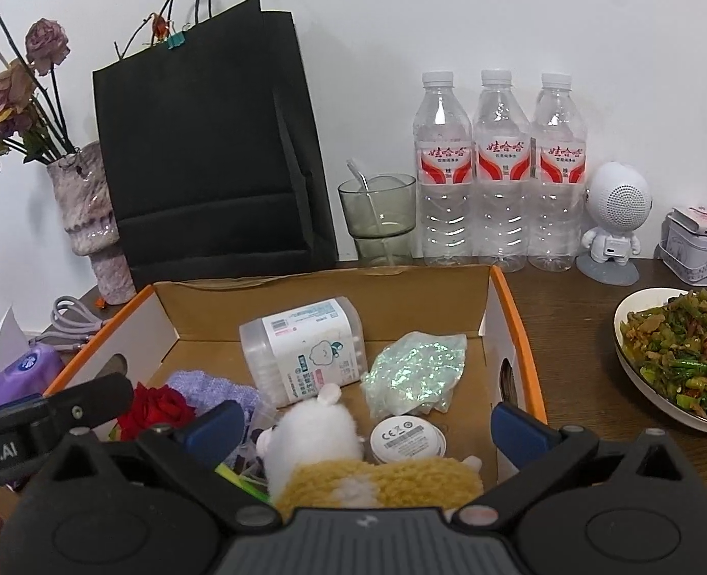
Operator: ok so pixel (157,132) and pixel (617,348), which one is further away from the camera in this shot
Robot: pixel (157,132)
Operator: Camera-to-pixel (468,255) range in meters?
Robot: 0.420 m
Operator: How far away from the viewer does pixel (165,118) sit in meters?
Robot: 0.349 m
